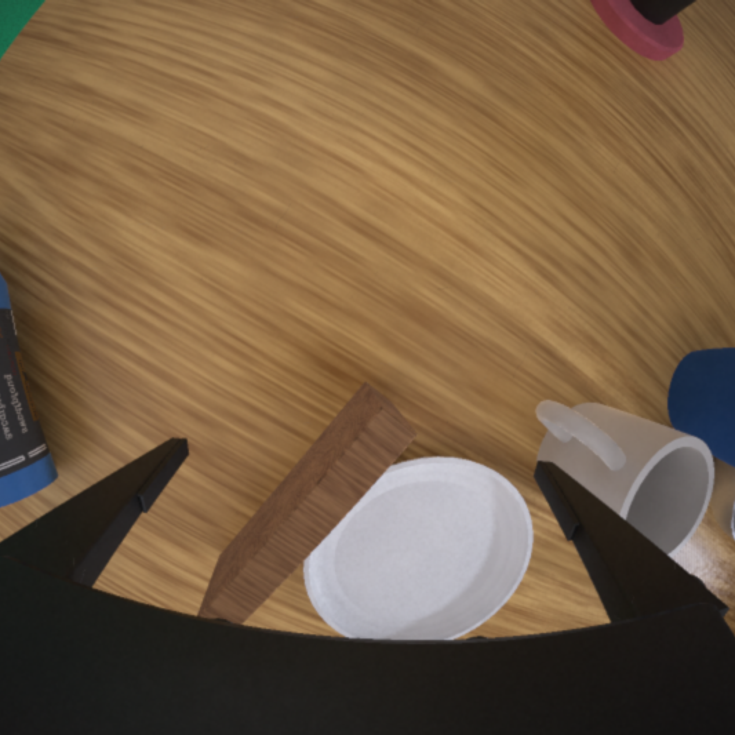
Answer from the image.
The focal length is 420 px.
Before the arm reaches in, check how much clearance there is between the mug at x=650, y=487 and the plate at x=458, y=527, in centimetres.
Around 1.6 centimetres

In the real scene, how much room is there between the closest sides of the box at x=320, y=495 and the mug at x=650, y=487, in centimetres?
Around 6.7 centimetres

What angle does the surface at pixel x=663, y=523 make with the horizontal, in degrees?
Around 90°

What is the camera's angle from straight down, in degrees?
Around 10°

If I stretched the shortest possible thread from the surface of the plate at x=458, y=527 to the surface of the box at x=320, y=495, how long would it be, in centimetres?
Around 0.7 centimetres

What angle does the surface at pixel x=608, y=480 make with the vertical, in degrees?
Around 0°

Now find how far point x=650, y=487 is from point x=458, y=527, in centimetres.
Around 12.4 centimetres

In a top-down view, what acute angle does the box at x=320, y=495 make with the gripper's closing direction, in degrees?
Around 54°

